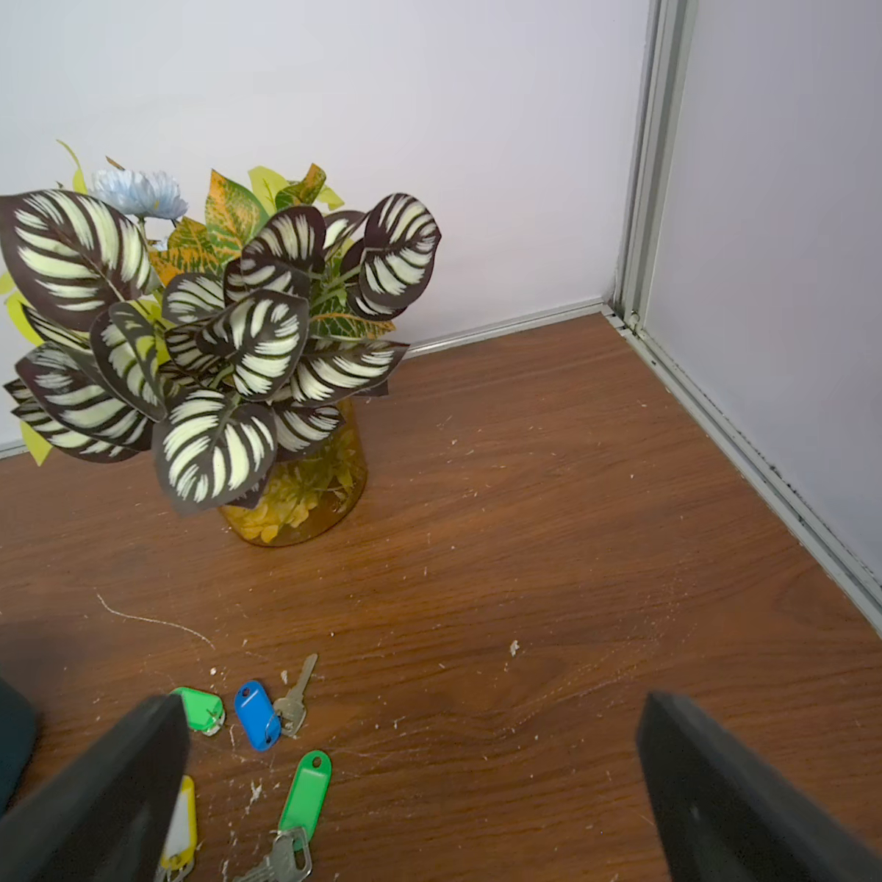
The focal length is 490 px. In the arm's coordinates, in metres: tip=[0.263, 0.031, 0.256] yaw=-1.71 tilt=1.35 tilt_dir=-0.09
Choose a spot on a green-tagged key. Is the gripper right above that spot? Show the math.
Green-tagged key: pixel (314, 769)
Going straight down, the gripper lands: below the image
Gap right in the image ≈ -0.103 m
Gap up in the image ≈ 0.077 m
Image right, in the arm's axes = (cos(yaw), sin(yaw)) = (cos(-1.71), sin(-1.71)) = (-0.139, -0.990)
Image up, in the arm's axes = (-sin(yaw), cos(yaw)) = (0.990, -0.139)
Move = gap right × image right + gap up × image up = -0.103 × (-0.139, -0.990) + 0.077 × (0.990, -0.139) = (0.091, 0.091) m
Target = tip + move = (0.263, 0.031) + (0.091, 0.091) = (0.354, 0.122) m
Distance to move = √(0.091² + 0.091²) = 0.129 m
Lined up (within 0.02 m)? 0.129 ≥ 0.02, so no
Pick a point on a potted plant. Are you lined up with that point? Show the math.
Potted plant: pixel (211, 344)
Going straight down, the gripper lands: below the image
Gap right in the image ≈ -0.094 m
Gap up in the image ≈ 0.172 m
Image right, in the arm's axes = (cos(yaw), sin(yaw)) = (cos(-1.71), sin(-1.71)) = (-0.139, -0.990)
Image up, in the arm's axes = (-sin(yaw), cos(yaw)) = (0.990, -0.139)
Move = gap right × image right + gap up × image up = -0.094 × (-0.139, -0.990) + 0.172 × (0.990, -0.139) = (0.183, 0.069) m
Target = tip + move = (0.263, 0.031) + (0.183, 0.069) = (0.446, 0.100) m
Distance to move = √(0.183² + 0.069²) = 0.196 m
Lined up (within 0.02 m)? 0.196 ≥ 0.02, so no
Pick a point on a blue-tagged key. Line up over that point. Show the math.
Blue-tagged key: pixel (260, 721)
Going straight down, the gripper lands: below the image
Gap right in the image ≈ -0.144 m
Gap up in the image ≈ 0.106 m
Image right, in the arm's axes = (cos(yaw), sin(yaw)) = (cos(-1.71), sin(-1.71)) = (-0.139, -0.990)
Image up, in the arm's axes = (-sin(yaw), cos(yaw)) = (0.990, -0.139)
Move = gap right × image right + gap up × image up = -0.144 × (-0.139, -0.990) + 0.106 × (0.990, -0.139) = (0.125, 0.128) m
Target = tip + move = (0.263, 0.031) + (0.125, 0.128) = (0.388, 0.159) m
Distance to move = √(0.125² + 0.128²) = 0.179 m
Lined up already (within 0.02 m)? 0.179 ≥ 0.02, so no
